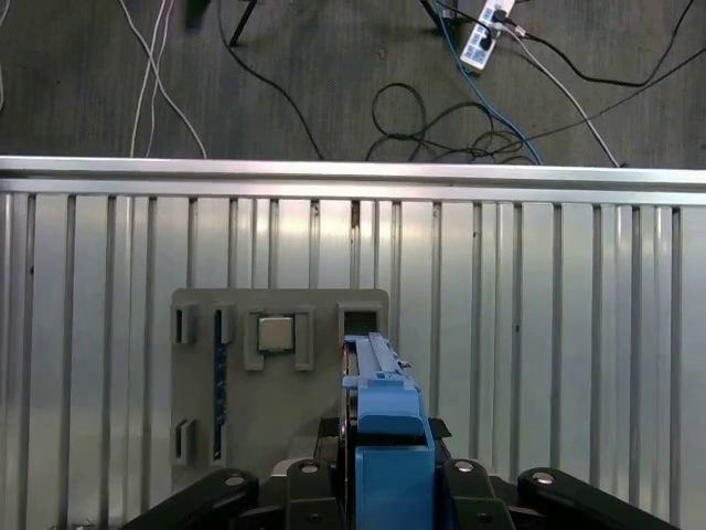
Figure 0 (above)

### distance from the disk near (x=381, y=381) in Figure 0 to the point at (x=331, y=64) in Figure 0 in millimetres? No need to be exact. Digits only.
1313

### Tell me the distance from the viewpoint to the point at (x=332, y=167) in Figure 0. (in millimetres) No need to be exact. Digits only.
430

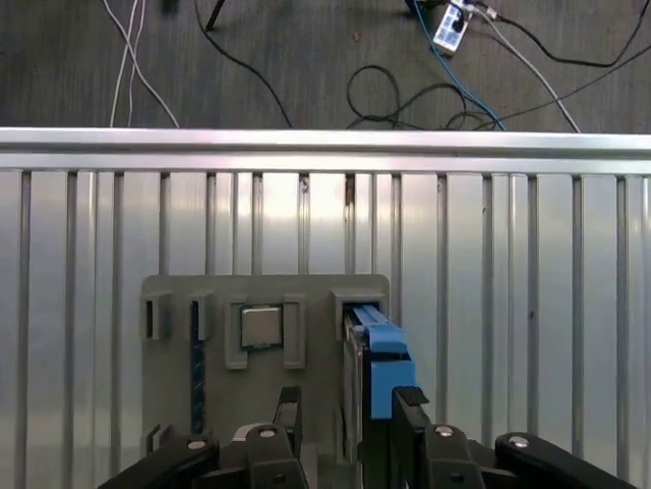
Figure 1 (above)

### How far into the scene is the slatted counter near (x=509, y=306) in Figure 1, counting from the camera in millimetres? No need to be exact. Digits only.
351

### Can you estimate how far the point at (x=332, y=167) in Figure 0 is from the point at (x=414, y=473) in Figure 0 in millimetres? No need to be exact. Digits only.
351

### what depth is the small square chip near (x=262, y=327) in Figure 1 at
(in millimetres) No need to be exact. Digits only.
328

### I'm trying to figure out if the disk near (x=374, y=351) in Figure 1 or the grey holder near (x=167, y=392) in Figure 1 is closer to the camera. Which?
disk

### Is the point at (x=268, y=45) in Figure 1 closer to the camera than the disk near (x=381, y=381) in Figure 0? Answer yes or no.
No.

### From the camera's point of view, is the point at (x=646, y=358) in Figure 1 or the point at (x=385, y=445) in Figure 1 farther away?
point at (x=646, y=358) in Figure 1

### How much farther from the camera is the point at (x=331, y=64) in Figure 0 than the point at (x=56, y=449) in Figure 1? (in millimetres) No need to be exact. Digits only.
942

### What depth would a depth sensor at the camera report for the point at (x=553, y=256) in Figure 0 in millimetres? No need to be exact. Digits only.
432

